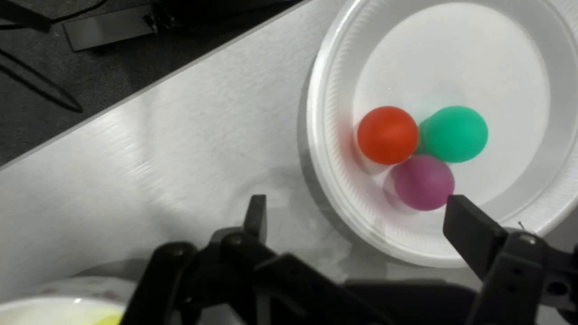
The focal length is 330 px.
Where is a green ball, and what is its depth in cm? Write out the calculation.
Position in the image: (456, 134)
Endpoints: (453, 106), (453, 163)
Apparent size = 163 − 106 = 57 px
Physical size ≈ 3.8 cm
Depth = focal length × physical size ÷ apparent size = 330 × 3.8 ÷ 57 = 22.0 cm
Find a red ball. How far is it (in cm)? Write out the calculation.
Position in the image: (387, 136)
Endpoints: (356, 135), (417, 135)
Apparent size = 417 − 356 = 61 px
Physical size ≈ 3.7 cm
Depth = focal length × physical size ÷ apparent size = 330 × 3.7 ÷ 61 = 20.0 cm
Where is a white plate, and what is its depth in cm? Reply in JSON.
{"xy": [478, 50], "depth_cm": 24.0}
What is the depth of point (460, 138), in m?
0.211
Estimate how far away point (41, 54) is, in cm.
89.4
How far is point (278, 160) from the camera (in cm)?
24.1
